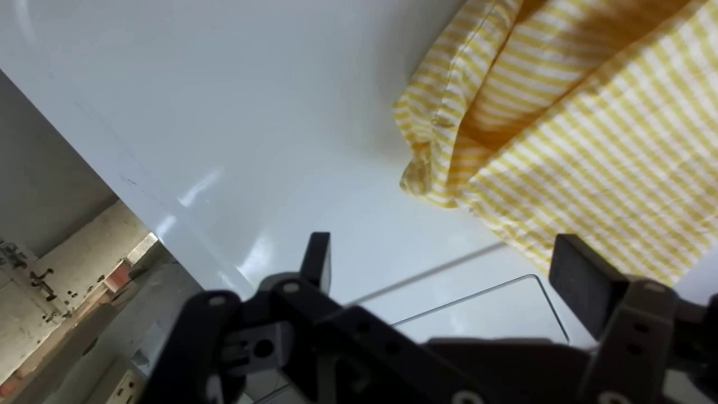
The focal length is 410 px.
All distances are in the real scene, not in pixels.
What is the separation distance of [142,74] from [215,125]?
0.188ft

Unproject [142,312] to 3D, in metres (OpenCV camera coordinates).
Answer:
(-0.261, 0.130, 0.489)

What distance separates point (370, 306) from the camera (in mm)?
362

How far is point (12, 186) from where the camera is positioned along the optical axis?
0.55m

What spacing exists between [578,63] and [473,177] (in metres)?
0.08

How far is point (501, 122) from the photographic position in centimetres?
24.7

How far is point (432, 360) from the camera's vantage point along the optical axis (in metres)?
0.08

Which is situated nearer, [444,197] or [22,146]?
[444,197]

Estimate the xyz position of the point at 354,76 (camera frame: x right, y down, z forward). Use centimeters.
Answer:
(-0.5, -8.4, 27.2)

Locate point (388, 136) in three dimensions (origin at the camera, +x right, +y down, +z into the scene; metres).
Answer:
(0.018, -0.047, 0.289)

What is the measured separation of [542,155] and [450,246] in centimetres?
11.3

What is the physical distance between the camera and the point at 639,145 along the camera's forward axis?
22.8 centimetres

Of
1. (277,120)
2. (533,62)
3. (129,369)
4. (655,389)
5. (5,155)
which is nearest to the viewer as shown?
(655,389)

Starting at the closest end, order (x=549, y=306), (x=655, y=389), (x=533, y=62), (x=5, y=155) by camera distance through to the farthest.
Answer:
(x=655, y=389) → (x=533, y=62) → (x=549, y=306) → (x=5, y=155)

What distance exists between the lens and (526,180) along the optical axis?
0.24m

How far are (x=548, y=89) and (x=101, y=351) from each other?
0.48m

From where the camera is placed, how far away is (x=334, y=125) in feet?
0.95

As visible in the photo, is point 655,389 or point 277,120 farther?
point 277,120

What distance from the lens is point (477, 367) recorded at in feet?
0.29

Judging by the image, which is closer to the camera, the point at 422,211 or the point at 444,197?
the point at 444,197

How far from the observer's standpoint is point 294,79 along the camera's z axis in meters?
0.28

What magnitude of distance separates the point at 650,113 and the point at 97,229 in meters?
0.71

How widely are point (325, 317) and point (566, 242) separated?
9.8 centimetres
